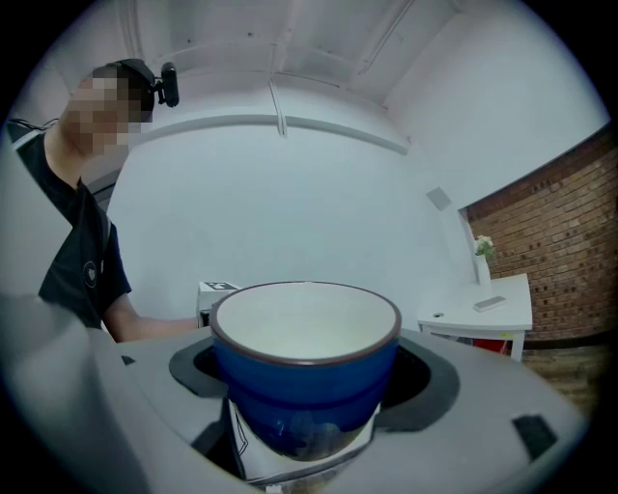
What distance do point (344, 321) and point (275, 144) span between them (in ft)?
3.170

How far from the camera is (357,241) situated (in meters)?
0.729

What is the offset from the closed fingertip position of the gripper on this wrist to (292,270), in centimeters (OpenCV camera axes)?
(-6.7, 4.3, 50.8)

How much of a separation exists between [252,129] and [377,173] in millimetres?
878

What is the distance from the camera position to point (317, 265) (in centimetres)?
64.7

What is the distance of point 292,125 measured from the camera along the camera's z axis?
818mm

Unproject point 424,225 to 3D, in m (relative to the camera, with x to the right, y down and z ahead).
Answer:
(0.859, -0.172, 0.918)

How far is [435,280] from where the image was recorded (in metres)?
0.835

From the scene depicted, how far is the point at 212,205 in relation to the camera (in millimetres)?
583

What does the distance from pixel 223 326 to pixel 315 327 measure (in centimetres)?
4.8

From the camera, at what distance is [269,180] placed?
26.89 inches

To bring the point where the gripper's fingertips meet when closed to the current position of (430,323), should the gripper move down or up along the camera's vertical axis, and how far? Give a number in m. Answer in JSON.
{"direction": "down", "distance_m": 0.333}

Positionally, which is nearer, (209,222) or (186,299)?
(186,299)

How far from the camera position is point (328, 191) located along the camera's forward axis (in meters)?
0.755

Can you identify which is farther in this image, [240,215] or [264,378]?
[240,215]

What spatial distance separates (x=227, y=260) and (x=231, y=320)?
56.8 cm

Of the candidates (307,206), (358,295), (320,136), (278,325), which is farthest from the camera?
(320,136)

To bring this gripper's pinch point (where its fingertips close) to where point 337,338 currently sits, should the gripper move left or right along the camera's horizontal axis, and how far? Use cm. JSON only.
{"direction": "right", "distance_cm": 2.0}

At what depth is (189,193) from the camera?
0.562 meters

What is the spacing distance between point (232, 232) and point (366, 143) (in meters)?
1.161

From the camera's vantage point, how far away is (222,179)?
24.40 inches

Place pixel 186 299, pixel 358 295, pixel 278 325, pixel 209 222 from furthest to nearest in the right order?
pixel 209 222 > pixel 186 299 > pixel 358 295 > pixel 278 325

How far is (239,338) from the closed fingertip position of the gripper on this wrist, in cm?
5.6

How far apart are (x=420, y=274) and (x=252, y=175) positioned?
1.150 meters

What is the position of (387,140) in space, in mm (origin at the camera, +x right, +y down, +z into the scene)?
(660, -912, 976)

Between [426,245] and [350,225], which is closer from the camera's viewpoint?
[350,225]

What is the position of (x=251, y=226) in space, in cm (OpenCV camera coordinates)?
(-25.5, -9.7, 61.2)
